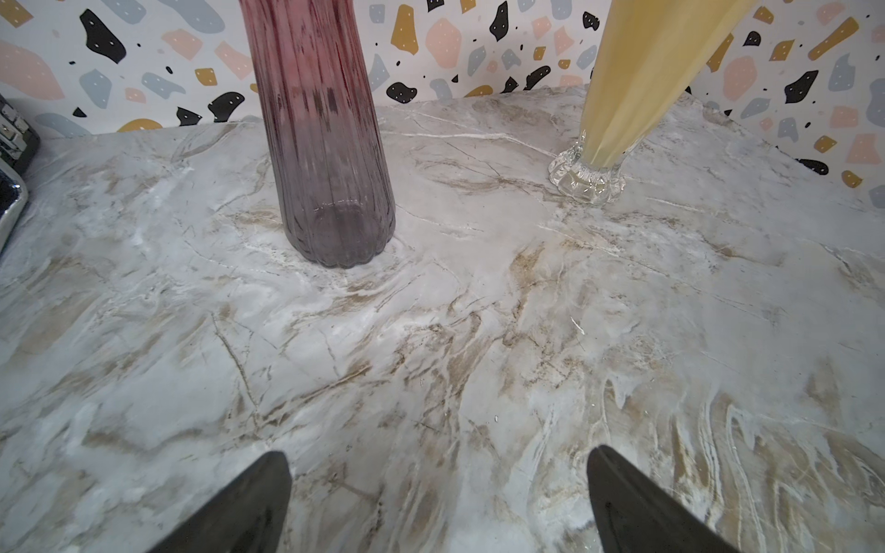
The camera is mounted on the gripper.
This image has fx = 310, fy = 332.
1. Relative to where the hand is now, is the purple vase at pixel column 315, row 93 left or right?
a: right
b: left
b
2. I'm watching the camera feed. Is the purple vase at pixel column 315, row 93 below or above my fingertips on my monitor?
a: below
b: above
b
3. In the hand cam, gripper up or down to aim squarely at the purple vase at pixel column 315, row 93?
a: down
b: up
b
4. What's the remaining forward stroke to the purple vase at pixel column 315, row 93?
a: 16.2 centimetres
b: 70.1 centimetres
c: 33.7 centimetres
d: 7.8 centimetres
a
